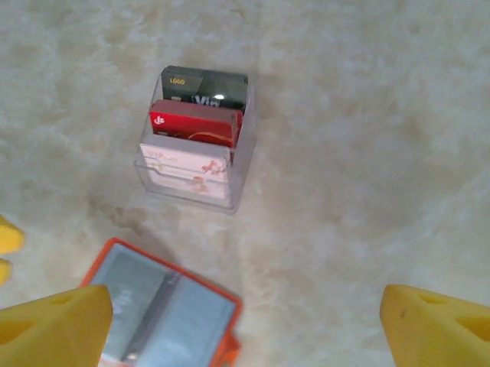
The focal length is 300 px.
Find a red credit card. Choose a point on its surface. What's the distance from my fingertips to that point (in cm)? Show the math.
Where the fingertips would meet: pixel (247, 300), depth ~ 9.3 cm
Red credit card: pixel (207, 124), depth ~ 28.3 cm
Forward = object depth - fingertip depth = 28.3 - 9.3 = 19.0 cm
Right of the fingertips ~ -3.6 cm
Down from the fingertips ~ -9.4 cm
Distance = sqrt(forward**2 + right**2 + down**2) = sqrt(19.0**2 + (-3.6)**2 + (-9.4)**2) = 21.5 cm
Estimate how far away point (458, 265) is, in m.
0.271
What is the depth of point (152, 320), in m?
0.278
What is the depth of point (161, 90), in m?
0.328
